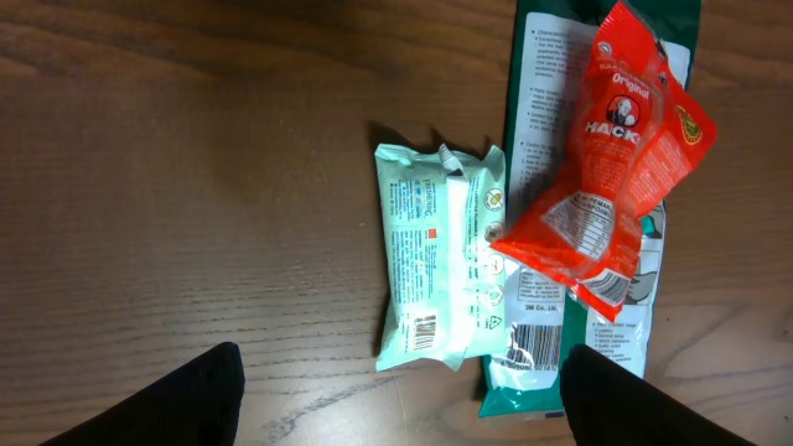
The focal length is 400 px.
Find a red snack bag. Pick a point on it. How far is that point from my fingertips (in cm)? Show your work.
Where the fingertips would meet: pixel (395, 365), depth: about 9.5 cm
Red snack bag: pixel (642, 130), depth: about 21.2 cm
Ahead = object depth - fingertip depth = 21.2 - 9.5 = 11.7 cm
Right of the fingertips: about 13.0 cm
Down from the fingertips: about -8.3 cm
Straight-line distance = sqrt(ahead^2 + right^2 + down^2) = sqrt(11.7^2 + 13.0^2 + (-8.3)^2) = 19.4 cm
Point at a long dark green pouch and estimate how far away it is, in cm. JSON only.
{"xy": [552, 323], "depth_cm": 26.4}
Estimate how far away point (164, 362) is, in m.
0.216
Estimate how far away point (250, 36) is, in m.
0.210
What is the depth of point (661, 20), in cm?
27.0
